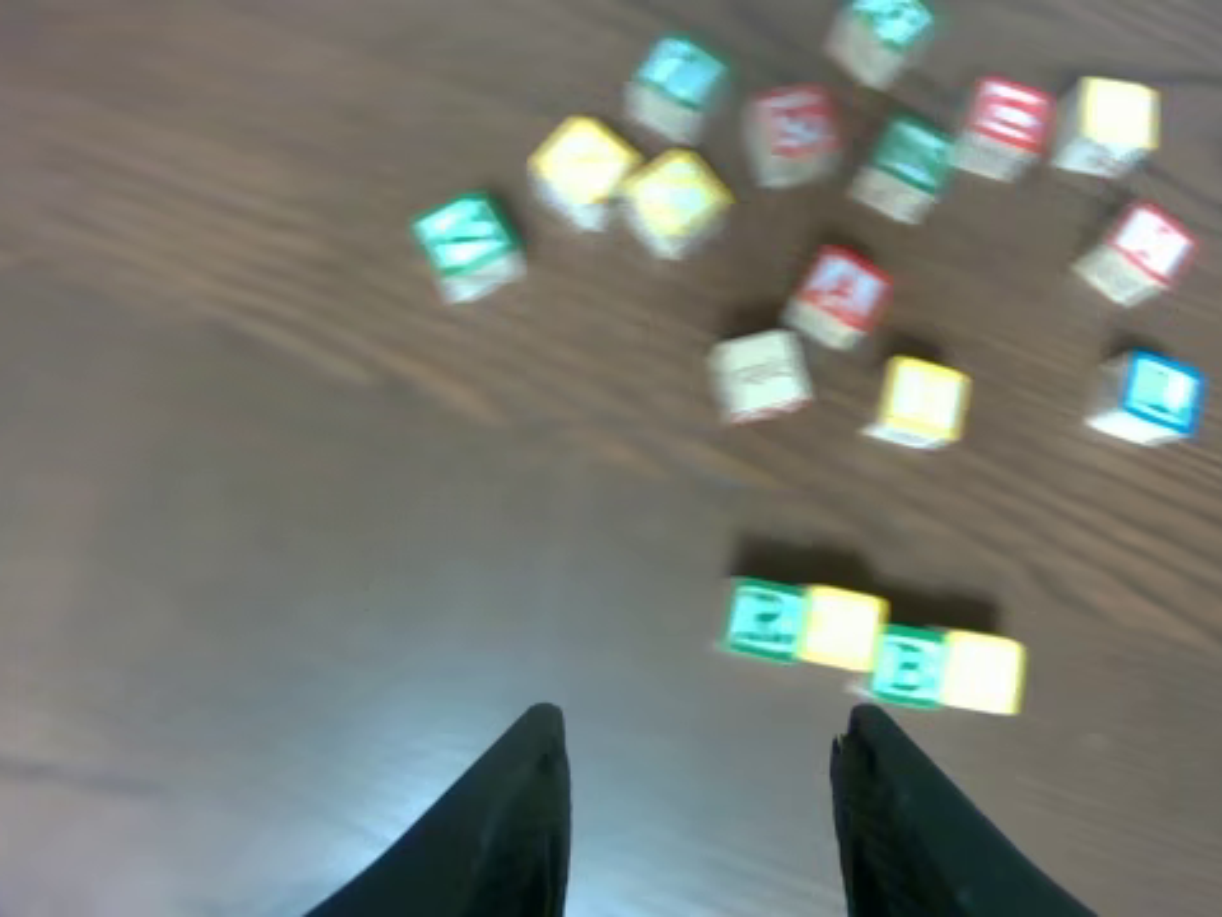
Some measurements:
breadth of the yellow cube at column 986, row 658 (centimetres) = 3
camera depth of the yellow cube at column 986, row 658 (centimetres) = 34
